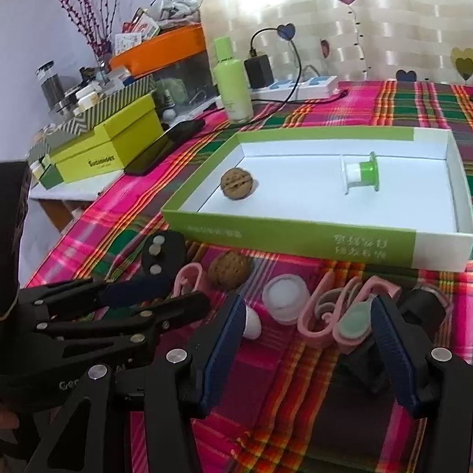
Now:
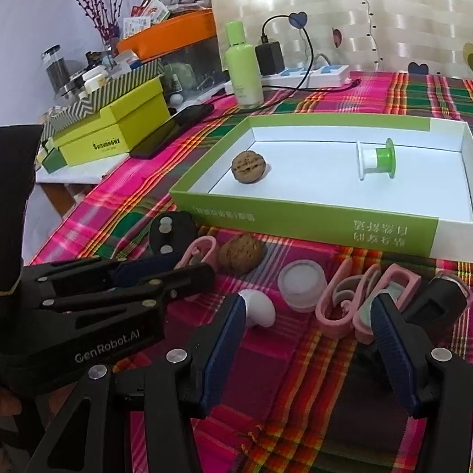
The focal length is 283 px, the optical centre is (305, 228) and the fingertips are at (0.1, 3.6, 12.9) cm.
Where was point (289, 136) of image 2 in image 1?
[277, 151]
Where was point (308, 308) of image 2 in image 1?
[291, 321]
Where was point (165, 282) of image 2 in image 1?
[157, 313]
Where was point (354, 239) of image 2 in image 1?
[336, 252]
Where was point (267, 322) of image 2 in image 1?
[253, 335]
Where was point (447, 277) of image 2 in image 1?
[426, 288]
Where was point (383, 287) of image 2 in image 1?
[363, 299]
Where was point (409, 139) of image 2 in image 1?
[394, 150]
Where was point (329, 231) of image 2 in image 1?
[312, 246]
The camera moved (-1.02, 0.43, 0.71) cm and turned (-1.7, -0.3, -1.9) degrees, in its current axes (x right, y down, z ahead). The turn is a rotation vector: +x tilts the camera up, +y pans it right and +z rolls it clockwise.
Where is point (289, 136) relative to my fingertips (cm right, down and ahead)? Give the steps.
Same point in image 1: (277, 151)
Lens distortion: small
Without the rotation = (277, 151) rotated by (1.7, 0.3, 1.9) degrees = (281, 141)
Shift in x = 281 - 289 = -8 px, too small to triangulate
Estimated depth ≈ 30.7 cm
Right of the camera ≈ -1.8 cm
Down from the camera ≈ -10.4 cm
From the fingertips = (right, down, depth) - fingertips = (-1.8, -10.4, 30.7) - (0.1, 3.6, 12.9) = (-1.9, -14.0, 17.8) cm
Would the fingertips close on that exact spot? no
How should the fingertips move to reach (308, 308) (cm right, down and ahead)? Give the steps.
Same point in image 1: (291, 321)
Lens distortion: small
Without the rotation = (291, 321) rotated by (1.7, 0.3, 1.9) degrees = (290, 311)
Shift in x = 290 - 308 = -18 px
Pixels from centre = 290 - 305 = -15 px
Depth = (focal length × move right - pixels from centre × move ahead) / shift = (283 × (-1.02) - (-15) × 0.71) / (-18) = (-288.66 - (-10.65)) / (-18) = -278.01 / (-18) = 15.4 cm
Right of the camera ≈ 0.2 cm
Down from the camera ≈ 4.5 cm
From the fingertips = (right, down, depth) - fingertips = (0.2, 4.5, 15.4) - (0.1, 3.6, 12.9) = (0.1, 0.9, 2.5) cm
Would the fingertips close on that exact spot? no
